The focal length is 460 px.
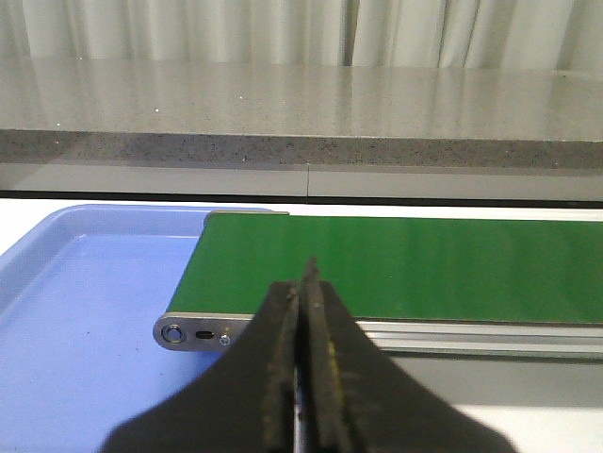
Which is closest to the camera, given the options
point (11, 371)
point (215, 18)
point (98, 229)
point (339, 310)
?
point (339, 310)

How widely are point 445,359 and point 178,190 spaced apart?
41.3 centimetres

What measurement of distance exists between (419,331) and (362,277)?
0.202 feet

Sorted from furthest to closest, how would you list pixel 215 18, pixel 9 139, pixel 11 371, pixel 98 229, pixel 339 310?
pixel 215 18 → pixel 9 139 → pixel 98 229 → pixel 11 371 → pixel 339 310

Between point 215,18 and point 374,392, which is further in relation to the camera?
point 215,18

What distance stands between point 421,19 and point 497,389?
0.957 m

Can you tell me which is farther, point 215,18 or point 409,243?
point 215,18

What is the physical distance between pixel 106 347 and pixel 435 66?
1.016 metres

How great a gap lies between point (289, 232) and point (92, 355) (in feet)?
0.601

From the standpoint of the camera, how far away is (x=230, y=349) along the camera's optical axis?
84 millimetres

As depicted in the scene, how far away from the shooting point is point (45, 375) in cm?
34.1

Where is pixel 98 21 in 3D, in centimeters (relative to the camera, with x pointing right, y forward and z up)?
(-47.0, 107.5, 42.5)

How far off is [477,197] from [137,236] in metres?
0.441

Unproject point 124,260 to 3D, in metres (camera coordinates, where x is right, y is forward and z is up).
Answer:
(-0.185, 0.485, -0.057)

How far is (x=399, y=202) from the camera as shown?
2.093 feet

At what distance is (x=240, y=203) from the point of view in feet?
2.086

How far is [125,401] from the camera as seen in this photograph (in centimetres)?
32.2

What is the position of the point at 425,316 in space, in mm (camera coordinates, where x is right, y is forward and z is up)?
(81, 307, -73)

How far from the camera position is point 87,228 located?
0.527m

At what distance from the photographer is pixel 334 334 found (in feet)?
0.288

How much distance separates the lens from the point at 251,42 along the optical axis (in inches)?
43.64

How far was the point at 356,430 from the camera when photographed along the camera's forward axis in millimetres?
62

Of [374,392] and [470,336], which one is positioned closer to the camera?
[374,392]
